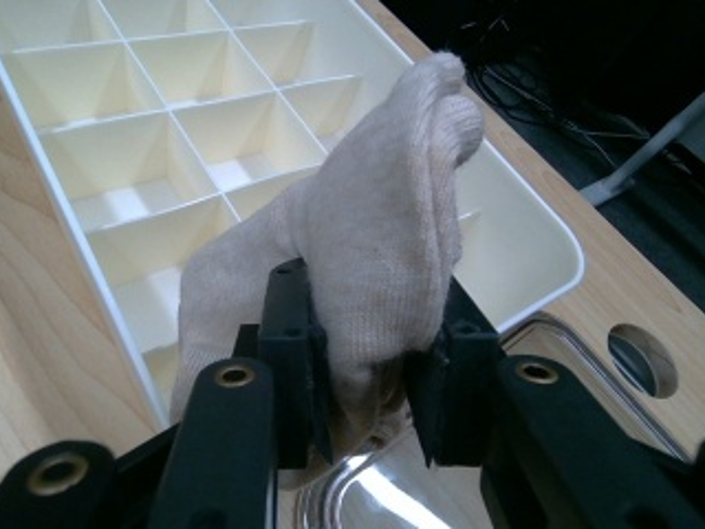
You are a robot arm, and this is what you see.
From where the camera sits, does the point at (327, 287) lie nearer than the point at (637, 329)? Yes
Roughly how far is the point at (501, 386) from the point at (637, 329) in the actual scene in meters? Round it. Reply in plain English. Estimated: 0.32 meters.
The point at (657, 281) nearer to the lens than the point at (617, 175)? Yes
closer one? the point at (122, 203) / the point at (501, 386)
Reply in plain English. It's the point at (501, 386).
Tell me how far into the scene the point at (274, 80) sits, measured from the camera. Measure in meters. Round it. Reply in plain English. It's about 0.33 meters away.
